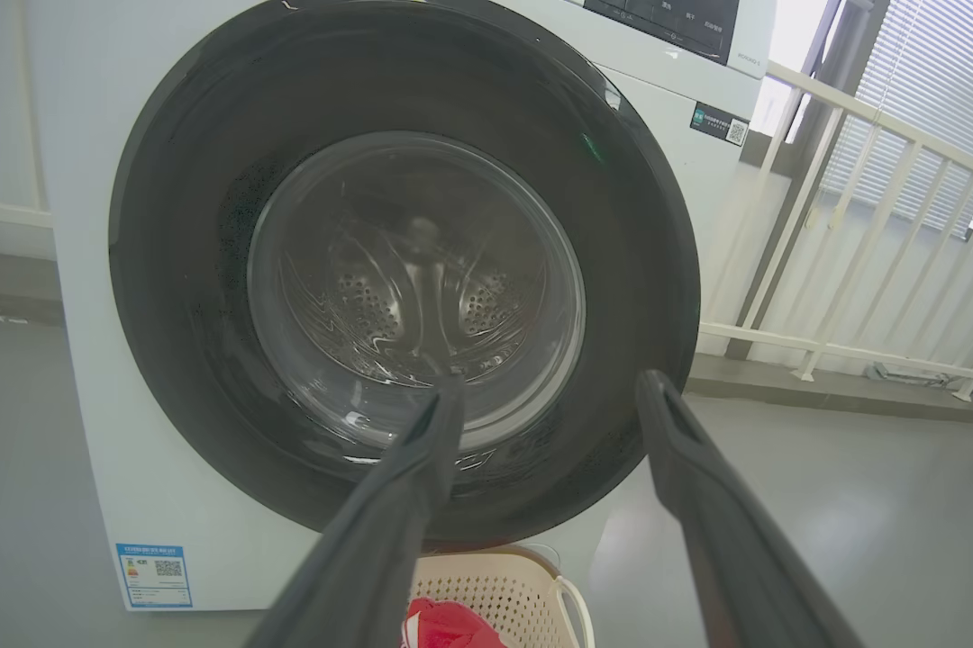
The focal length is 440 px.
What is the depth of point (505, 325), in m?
0.485
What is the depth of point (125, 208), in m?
0.313
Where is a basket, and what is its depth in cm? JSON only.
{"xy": [500, 583], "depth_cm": 56.5}
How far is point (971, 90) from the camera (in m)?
1.574
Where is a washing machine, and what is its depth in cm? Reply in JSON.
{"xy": [388, 190], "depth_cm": 40.7}
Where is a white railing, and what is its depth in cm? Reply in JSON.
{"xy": [896, 345], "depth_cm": 192.0}
